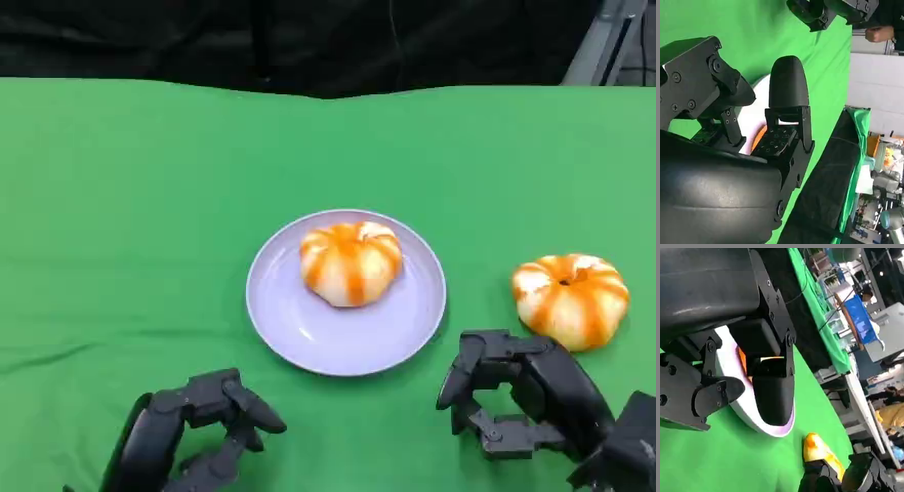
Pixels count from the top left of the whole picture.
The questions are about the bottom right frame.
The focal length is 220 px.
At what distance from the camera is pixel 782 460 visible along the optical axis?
318 mm

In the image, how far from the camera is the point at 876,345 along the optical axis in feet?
4.555

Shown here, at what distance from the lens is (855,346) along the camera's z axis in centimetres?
131.0

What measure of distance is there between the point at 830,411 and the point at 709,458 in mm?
576

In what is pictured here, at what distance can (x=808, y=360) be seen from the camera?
1080mm

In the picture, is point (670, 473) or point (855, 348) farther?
point (855, 348)

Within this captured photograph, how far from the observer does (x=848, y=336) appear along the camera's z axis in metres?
1.059

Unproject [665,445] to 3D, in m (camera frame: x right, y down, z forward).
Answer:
(-0.090, 0.059, 0.163)

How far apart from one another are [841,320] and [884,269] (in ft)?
18.624

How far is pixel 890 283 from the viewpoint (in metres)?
5.789

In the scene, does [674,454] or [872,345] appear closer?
[674,454]

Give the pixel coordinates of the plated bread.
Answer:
[742, 356]

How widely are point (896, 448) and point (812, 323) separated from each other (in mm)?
2329

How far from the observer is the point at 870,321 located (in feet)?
3.538

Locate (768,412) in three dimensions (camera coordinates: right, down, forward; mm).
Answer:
(-9, 28, 143)

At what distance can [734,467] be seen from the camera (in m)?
0.222

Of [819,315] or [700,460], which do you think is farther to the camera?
[819,315]

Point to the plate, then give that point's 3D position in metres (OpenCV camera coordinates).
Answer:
(749,418), at (-0.036, 0.054, 0.243)

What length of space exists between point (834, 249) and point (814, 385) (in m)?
1.211
